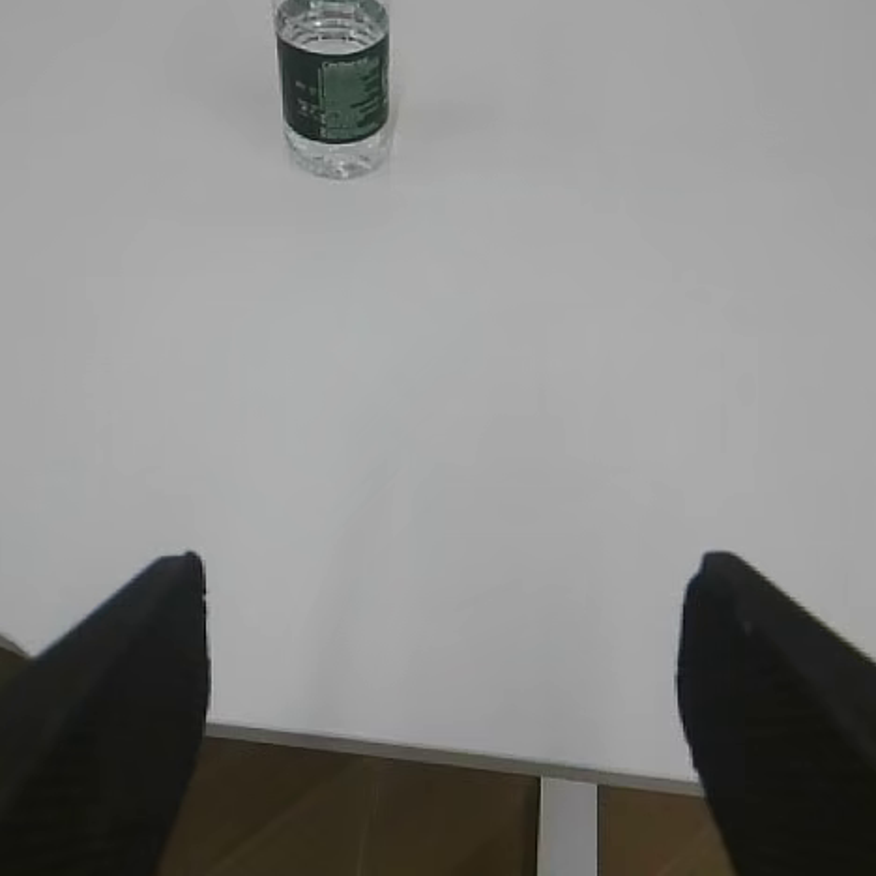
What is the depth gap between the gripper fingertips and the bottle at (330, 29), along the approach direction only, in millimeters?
The bottle at (330, 29) is 371 mm ahead.

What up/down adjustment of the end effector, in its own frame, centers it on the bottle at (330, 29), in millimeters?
Go 49 mm up.

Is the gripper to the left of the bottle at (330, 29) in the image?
nope

